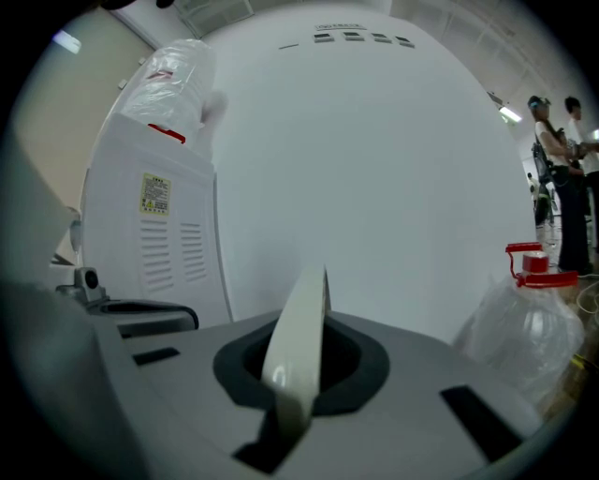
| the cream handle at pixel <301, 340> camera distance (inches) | 2.3 |
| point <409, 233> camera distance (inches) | 10.4 |
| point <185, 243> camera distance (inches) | 9.4 |
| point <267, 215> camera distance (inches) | 12.3 |
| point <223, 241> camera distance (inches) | 13.1 |
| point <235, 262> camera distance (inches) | 12.9 |
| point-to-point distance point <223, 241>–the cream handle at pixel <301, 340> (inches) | 13.5 |
